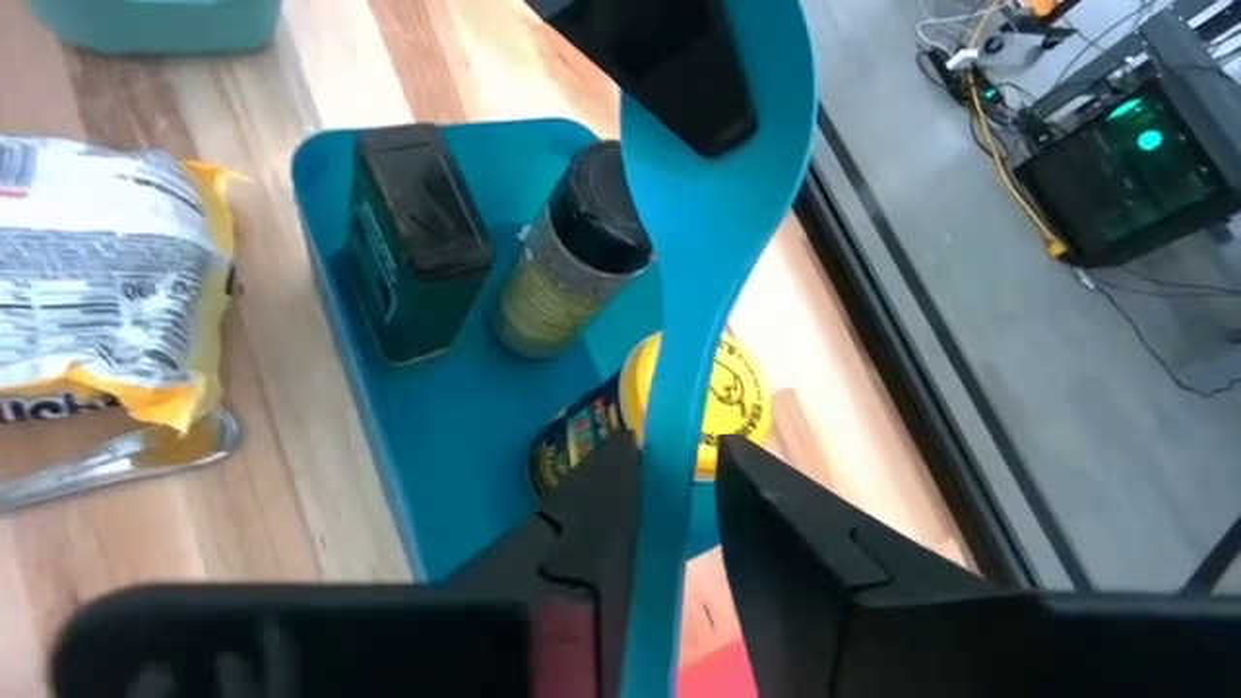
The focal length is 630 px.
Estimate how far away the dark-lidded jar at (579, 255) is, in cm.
23.6
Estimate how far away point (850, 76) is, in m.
2.224
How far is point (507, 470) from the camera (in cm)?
27.2
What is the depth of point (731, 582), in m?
0.095
